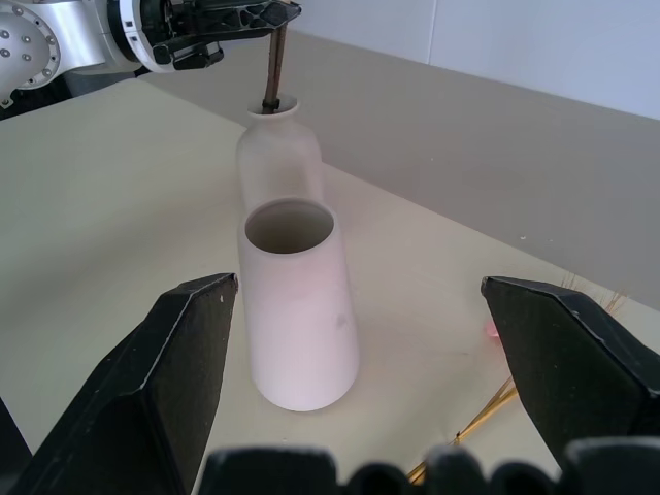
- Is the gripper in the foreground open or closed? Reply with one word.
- Open
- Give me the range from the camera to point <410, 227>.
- 42.7 cm.
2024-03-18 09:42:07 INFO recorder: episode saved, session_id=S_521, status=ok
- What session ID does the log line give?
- The session ID is S_521.
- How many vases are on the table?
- There are two vases on the table.
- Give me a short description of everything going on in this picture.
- Two pale vases stand one behind the other on a light tabletop, with the dark jaws of a gripper on either side in the foreground. At the top left, another robot arm holds thin brown sticks at the mouth of the rear vase. More thin, straw-coloured stems lie on the table at the lower right.
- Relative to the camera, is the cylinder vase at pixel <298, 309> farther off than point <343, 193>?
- No.
